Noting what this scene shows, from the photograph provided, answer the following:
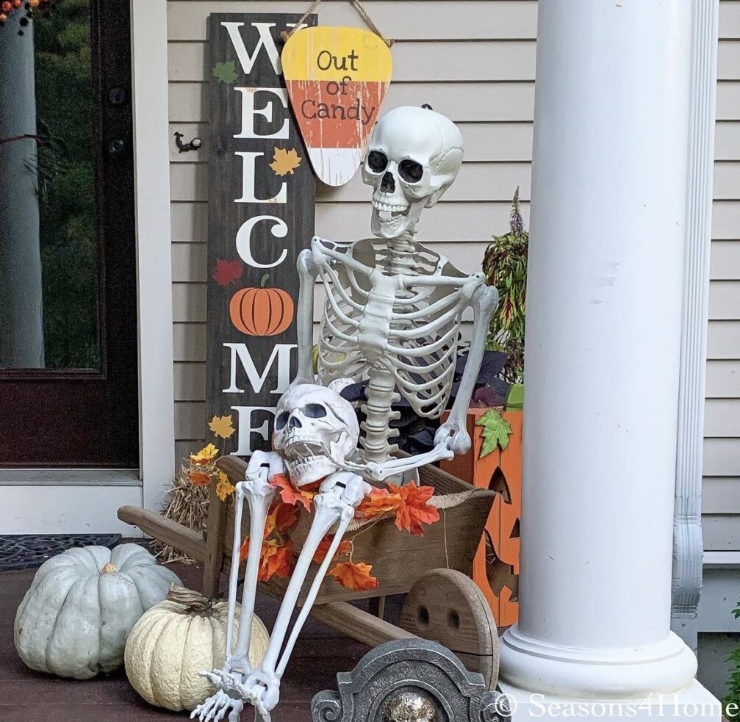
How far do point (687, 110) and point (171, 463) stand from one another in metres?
2.42

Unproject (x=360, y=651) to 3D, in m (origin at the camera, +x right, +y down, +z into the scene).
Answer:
(-0.03, 0.77, 2.53)

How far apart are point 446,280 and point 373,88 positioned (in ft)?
5.34

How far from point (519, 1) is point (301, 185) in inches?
43.5

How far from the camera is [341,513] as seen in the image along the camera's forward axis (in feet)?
6.41

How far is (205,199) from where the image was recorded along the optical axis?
3725 millimetres

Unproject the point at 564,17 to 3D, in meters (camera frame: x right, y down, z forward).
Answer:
(0.41, -0.73, 2.01)

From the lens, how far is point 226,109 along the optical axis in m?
3.63

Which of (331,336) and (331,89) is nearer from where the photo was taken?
(331,336)

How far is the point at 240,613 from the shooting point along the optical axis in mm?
2069

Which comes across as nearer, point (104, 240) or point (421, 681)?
point (421, 681)

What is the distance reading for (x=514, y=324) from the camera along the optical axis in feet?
10.4

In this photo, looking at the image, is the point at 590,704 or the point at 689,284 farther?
the point at 689,284

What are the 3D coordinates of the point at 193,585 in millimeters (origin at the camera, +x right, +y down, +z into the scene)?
(-576, 734, 3108)

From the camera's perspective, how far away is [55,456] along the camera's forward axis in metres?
3.94

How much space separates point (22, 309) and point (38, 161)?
0.61m

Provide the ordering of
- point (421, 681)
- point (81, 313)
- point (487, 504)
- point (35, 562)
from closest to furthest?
point (421, 681), point (487, 504), point (35, 562), point (81, 313)

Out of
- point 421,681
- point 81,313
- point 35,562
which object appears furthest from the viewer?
point 81,313

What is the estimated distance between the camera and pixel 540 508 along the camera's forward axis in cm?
205

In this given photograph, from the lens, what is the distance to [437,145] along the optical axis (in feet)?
7.30

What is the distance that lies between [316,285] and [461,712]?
215 centimetres

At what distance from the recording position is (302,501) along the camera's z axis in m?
2.00

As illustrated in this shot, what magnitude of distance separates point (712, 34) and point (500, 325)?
4.32 ft
